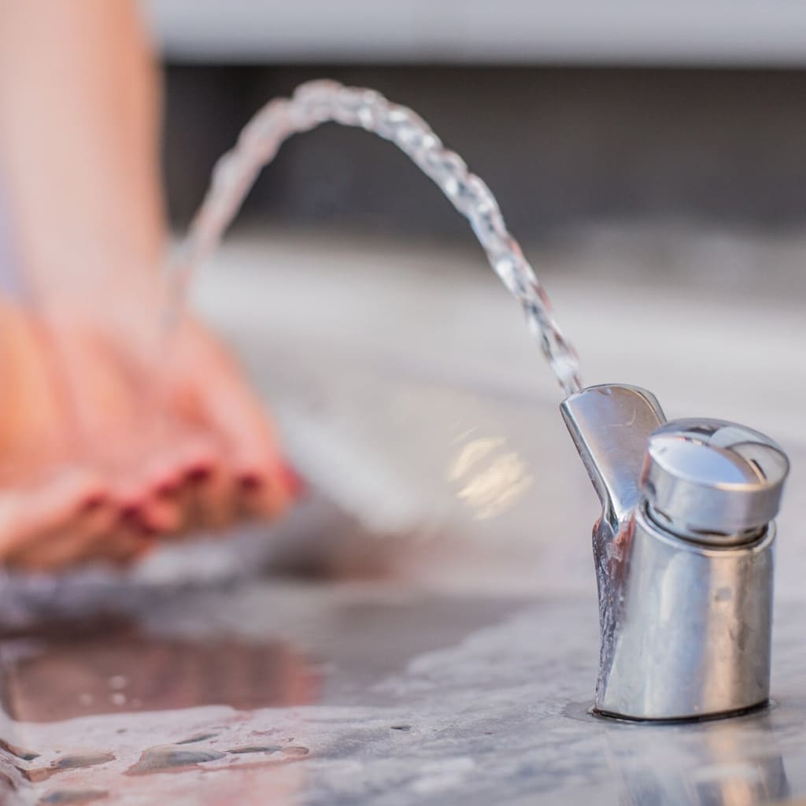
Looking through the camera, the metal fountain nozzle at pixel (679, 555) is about 56.9cm away.
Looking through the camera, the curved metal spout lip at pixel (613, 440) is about 59.3cm away.
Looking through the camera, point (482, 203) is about 69.9cm away.
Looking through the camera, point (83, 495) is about 84.0cm away.
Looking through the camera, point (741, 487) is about 55.1cm away.
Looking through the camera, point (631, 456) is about 59.0cm away.
